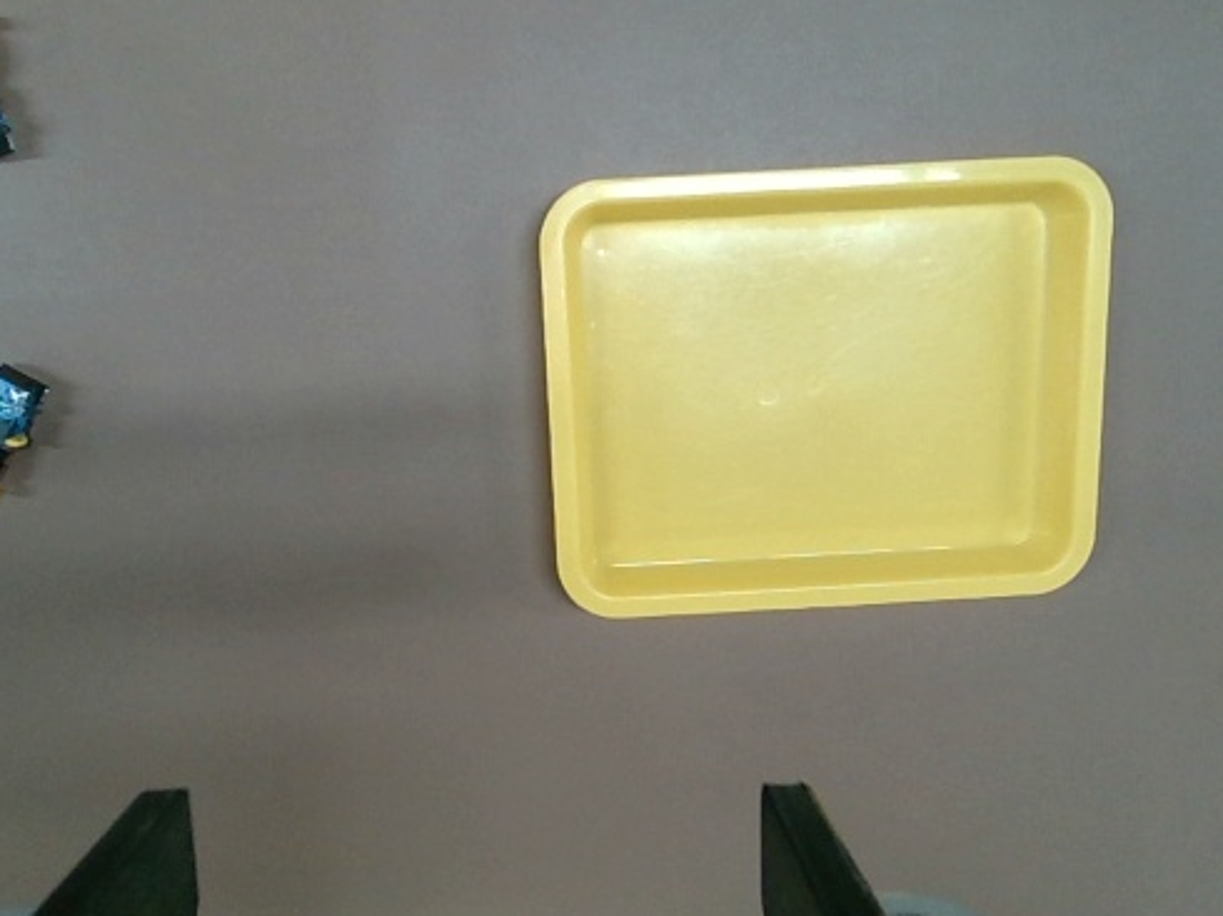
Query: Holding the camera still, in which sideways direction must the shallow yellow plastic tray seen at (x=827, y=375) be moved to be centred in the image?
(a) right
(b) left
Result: (b)
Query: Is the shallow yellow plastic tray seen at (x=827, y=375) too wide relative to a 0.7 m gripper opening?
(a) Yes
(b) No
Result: (b)
